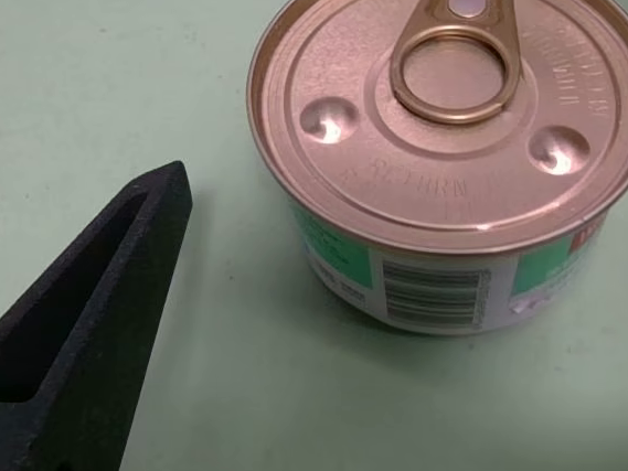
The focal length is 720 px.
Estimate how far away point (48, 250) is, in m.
0.147
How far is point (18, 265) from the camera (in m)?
0.145
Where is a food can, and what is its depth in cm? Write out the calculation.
Location: (455, 79)
Edges: (277, 16), (598, 227)
Apparent size = √((598 - 277)² + (227 - 16)²) = 384 px
Actual size ≈ 6.5 cm
Depth = focal length · actual size / apparent size = 720 · 6.5 / 384 = 12.2 cm
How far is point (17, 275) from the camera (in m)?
0.143
